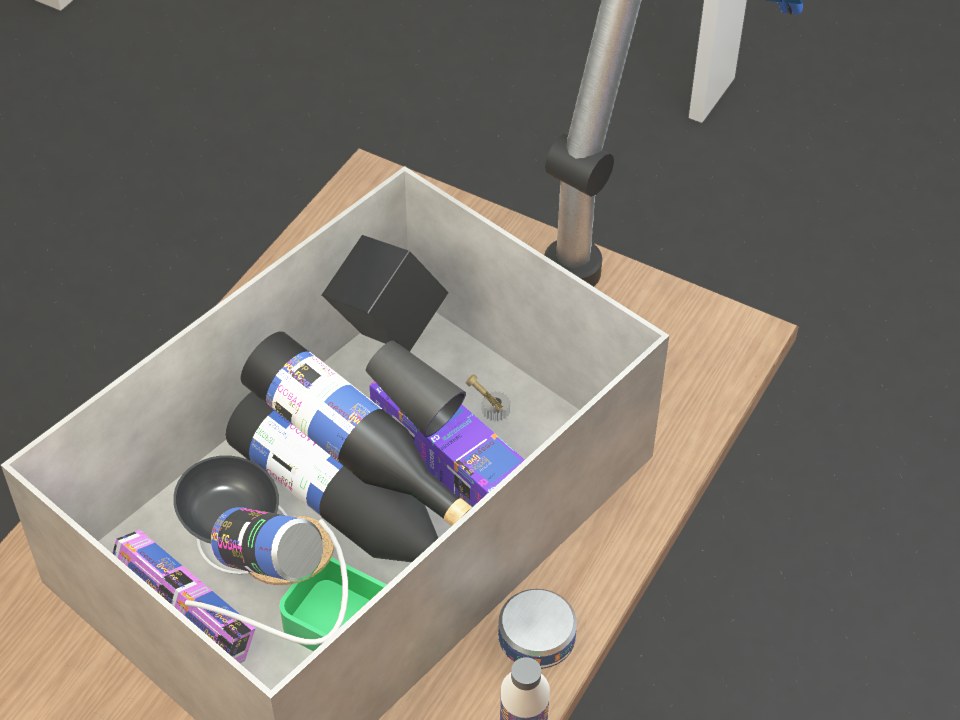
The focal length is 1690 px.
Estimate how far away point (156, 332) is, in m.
3.105
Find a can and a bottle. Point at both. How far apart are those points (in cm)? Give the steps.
Can: at (537, 627), depth ≈ 182.8 cm
Bottle: at (524, 692), depth ≈ 169.5 cm
Offset in the image plane ≈ 4.7 cm
Depth offset = 182.8 − 169.5 = 13.3 cm
Distance = √(offset in the image plane² + depth offset²) = √(4.7² + 13.3²) = 14.1 cm
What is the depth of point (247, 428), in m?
1.948
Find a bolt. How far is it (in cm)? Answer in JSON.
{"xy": [483, 391], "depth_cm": 203.0}
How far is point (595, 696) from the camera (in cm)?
262.6
